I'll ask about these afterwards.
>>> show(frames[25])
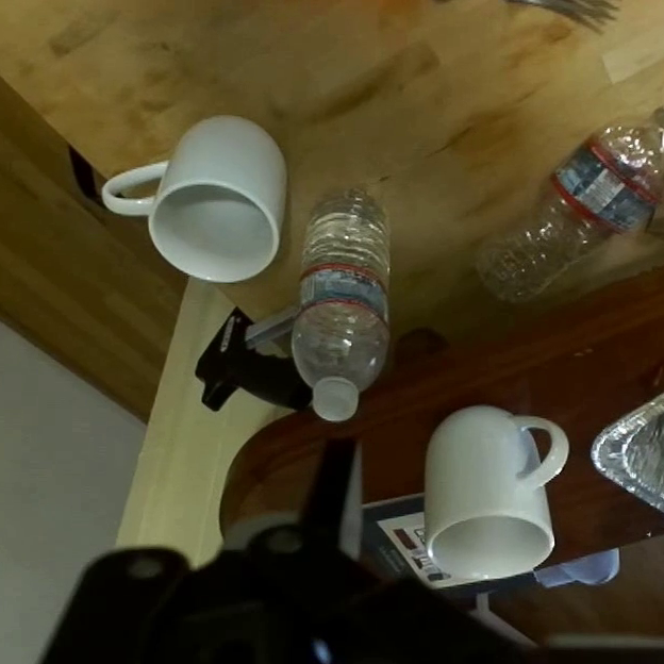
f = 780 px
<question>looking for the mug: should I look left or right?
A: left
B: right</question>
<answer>A: left</answer>
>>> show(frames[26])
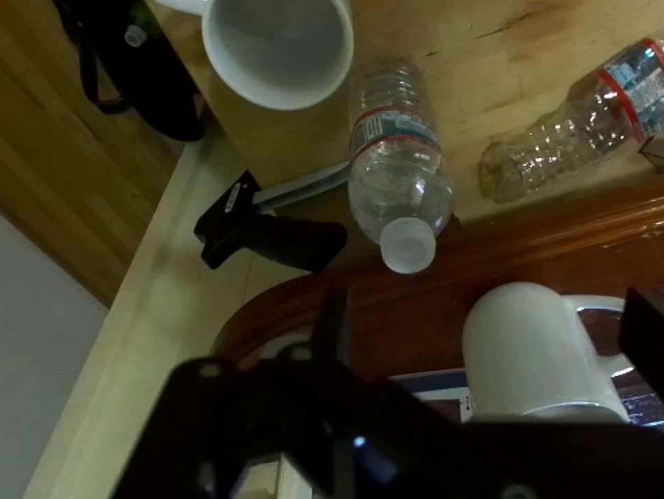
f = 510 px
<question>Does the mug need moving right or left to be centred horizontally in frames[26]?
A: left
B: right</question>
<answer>A: left</answer>
